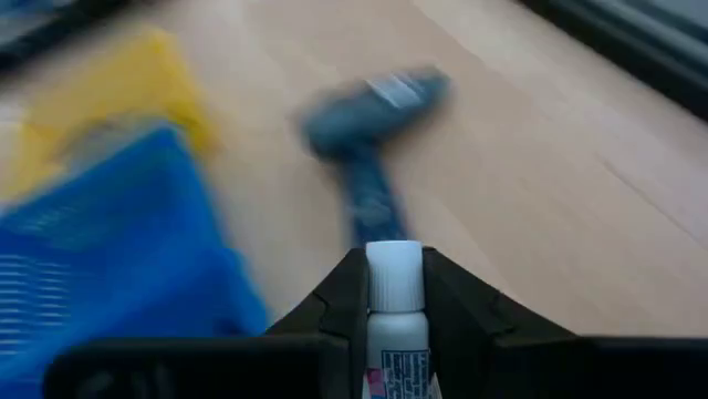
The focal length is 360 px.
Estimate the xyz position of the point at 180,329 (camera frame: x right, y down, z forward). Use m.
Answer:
(-0.103, 0.076, 0.210)

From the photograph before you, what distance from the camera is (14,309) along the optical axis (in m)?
0.224

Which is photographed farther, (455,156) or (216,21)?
(216,21)

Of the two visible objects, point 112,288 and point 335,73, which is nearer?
point 112,288

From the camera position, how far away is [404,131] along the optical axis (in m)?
0.264

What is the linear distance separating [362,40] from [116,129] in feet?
0.734

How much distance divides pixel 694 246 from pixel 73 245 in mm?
408

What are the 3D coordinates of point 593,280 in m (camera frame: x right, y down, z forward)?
(0.128, 0.043, 0.191)

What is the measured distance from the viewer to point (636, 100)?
9.36 inches

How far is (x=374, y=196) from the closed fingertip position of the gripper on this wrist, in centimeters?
11.3

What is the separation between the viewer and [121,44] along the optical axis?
434 millimetres

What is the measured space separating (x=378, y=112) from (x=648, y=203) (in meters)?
0.168

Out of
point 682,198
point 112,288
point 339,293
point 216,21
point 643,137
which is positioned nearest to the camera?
point 339,293

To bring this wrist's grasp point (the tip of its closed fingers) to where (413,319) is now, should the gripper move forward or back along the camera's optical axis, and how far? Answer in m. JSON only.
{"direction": "back", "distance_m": 0.023}

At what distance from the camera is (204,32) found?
0.403 metres

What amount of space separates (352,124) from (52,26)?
0.484m

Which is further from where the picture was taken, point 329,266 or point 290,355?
point 329,266

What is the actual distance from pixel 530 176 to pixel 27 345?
0.333m

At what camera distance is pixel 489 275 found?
20.5 cm

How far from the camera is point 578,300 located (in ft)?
0.618

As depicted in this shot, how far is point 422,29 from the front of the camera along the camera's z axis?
322mm

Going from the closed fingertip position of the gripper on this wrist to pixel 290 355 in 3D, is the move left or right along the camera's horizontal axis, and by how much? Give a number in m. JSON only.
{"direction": "left", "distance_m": 0.017}

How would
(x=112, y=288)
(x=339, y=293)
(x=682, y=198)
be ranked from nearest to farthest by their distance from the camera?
(x=339, y=293) → (x=682, y=198) → (x=112, y=288)

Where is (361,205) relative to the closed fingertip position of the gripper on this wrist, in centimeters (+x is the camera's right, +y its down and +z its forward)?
(-0.7, -1.6, 11.2)

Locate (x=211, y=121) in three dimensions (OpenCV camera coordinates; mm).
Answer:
(-131, -73, 326)

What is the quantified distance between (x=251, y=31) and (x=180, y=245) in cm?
24.7

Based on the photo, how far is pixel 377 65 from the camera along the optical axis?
1.022ft
